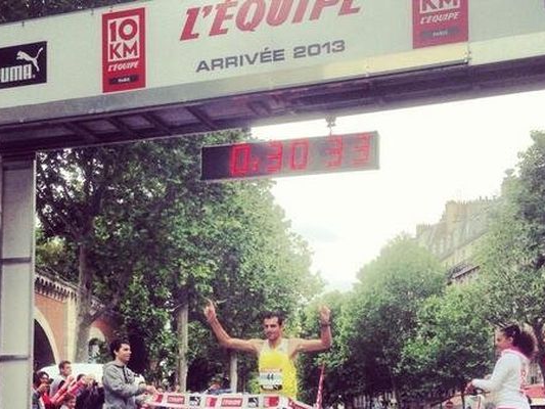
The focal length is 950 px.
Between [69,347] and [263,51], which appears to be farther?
[69,347]

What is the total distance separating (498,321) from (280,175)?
50.5 m

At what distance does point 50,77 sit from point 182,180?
1650 cm

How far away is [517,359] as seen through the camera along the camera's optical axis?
903cm

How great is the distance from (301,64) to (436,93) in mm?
1611

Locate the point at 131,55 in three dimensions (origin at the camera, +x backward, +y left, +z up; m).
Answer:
(-10.88, 1.62, 1.70)

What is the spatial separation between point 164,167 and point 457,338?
46935mm

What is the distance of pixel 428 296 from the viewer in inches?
2968

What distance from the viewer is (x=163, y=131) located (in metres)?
11.8

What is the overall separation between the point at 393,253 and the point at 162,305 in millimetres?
33214

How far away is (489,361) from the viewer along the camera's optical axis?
69321 mm

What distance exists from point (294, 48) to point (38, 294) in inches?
1437

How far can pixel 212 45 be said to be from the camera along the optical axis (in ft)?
34.7

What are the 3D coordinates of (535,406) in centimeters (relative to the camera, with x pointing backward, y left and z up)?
(-7632, -2109, -1621)

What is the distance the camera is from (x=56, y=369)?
28215mm

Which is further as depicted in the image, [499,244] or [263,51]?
[499,244]

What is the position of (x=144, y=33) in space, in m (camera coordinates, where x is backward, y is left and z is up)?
(-10.89, 1.46, 1.96)

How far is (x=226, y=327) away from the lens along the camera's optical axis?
5206 cm

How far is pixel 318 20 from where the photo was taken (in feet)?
33.3

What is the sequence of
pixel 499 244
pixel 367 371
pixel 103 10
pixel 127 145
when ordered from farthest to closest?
1. pixel 367 371
2. pixel 499 244
3. pixel 127 145
4. pixel 103 10

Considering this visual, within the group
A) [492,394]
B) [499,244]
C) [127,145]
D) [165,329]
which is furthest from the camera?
[499,244]

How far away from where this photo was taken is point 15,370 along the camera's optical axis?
1205cm
